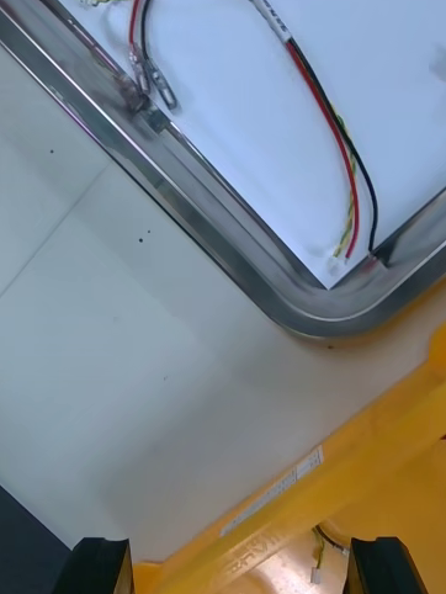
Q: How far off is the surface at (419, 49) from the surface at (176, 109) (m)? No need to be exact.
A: 0.11 metres
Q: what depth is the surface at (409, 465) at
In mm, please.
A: 250 millimetres or so.
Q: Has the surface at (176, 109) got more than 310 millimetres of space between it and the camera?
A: Nope
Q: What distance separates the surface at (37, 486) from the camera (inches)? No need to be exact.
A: Maybe 12 inches.
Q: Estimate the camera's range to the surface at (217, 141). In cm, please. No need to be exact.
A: Roughly 23 centimetres from the viewpoint.
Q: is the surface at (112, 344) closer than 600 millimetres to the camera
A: Yep
